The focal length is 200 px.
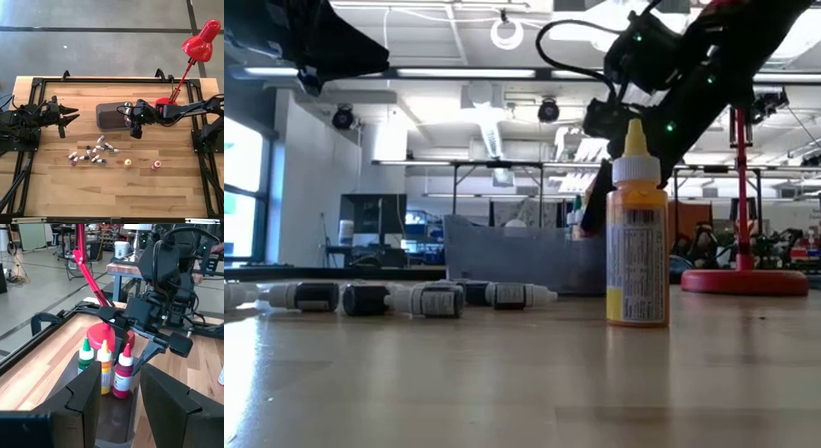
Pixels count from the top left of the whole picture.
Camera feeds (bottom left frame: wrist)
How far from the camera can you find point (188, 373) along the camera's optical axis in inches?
20.03

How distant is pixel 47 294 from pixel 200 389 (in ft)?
11.97

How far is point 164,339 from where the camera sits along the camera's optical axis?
359 mm

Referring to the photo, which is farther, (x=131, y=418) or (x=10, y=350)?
(x=10, y=350)

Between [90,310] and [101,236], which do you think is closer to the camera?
[90,310]

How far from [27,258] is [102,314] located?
20.635 ft

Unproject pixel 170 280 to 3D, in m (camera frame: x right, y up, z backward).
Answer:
(0.096, 0.092, -0.336)

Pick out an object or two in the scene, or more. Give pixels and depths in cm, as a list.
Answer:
- red-capped bottle [123, 373]: 38.5 cm

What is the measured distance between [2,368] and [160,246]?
1.367 feet

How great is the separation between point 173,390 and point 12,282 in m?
4.74

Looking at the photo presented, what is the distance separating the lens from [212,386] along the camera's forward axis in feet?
1.54

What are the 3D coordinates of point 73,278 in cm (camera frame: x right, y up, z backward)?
(-90.3, 134.0, -473.3)

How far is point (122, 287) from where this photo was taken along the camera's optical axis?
2130 millimetres

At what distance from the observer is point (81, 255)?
2.003ft

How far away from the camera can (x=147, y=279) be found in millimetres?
335

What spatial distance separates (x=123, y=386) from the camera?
399mm

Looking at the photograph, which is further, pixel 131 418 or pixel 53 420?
pixel 131 418

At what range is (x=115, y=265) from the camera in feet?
6.01
